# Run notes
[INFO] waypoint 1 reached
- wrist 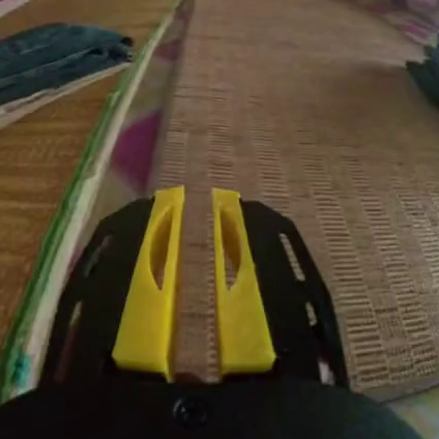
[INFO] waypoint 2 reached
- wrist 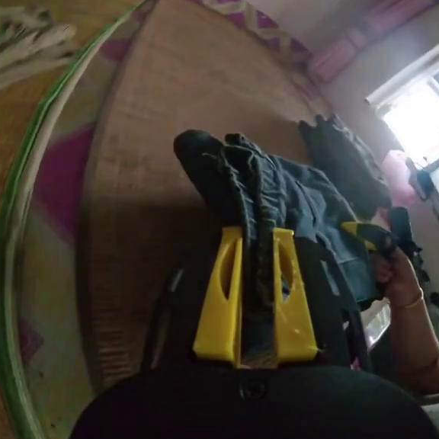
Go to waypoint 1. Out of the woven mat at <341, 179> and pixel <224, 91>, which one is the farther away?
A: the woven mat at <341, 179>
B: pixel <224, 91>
B
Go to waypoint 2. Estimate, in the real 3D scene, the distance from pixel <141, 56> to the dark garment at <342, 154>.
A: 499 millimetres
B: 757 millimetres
B
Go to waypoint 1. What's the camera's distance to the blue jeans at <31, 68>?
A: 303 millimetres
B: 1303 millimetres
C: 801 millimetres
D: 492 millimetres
D
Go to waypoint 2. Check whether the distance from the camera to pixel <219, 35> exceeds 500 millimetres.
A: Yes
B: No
A
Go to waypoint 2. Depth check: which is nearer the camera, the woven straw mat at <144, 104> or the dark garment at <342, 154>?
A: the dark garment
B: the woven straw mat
B
